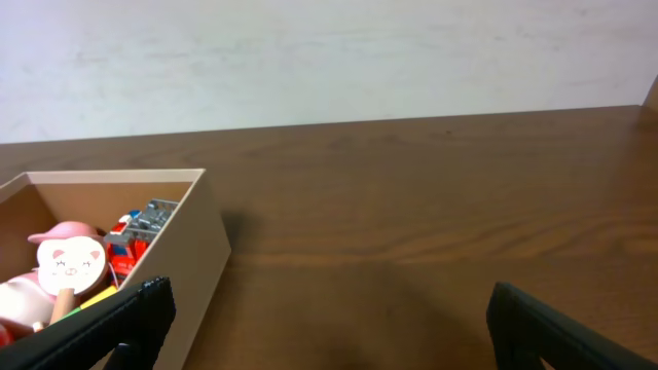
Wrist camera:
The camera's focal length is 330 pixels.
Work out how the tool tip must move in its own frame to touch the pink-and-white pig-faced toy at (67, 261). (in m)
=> 0.225m left, 0.109m down, 0.159m forward
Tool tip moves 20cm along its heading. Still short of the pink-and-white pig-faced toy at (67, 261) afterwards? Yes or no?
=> no
